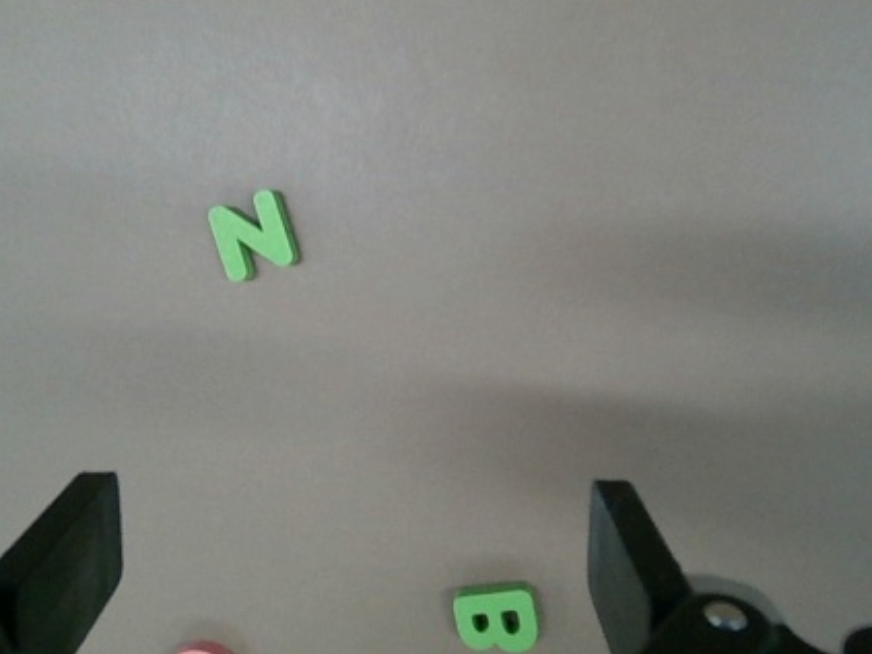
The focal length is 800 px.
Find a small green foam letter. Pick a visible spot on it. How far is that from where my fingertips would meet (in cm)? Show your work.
Where the fingertips would meet: pixel (356, 517), depth ≈ 16.4 cm
Small green foam letter: pixel (238, 236), depth ≈ 32.2 cm
Forward = object depth - fingertip depth = 32.2 - 16.4 = 15.8 cm
Right of the fingertips ≈ -5.7 cm
Down from the fingertips ≈ -5.4 cm
Straight-line distance = sqrt(forward^2 + right^2 + down^2) = sqrt(15.8^2 + (-5.7)^2 + (-5.4)^2) = 17.6 cm
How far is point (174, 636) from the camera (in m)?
0.342
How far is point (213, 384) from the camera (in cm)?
33.4
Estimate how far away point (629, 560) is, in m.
0.122
